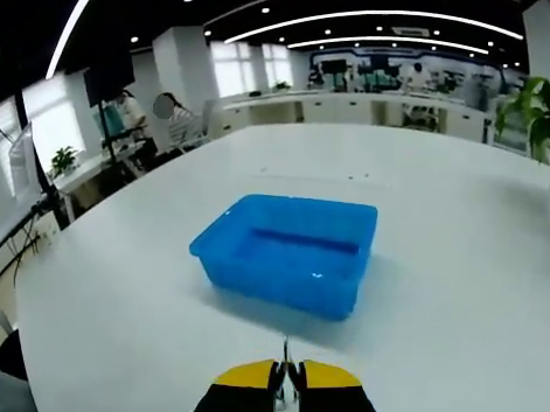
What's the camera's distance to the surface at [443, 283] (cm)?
20.1
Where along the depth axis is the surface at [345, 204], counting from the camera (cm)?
26.1
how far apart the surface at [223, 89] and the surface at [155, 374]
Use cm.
532.9
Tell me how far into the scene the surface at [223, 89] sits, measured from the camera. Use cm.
470.4
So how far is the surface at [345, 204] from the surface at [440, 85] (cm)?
515.0
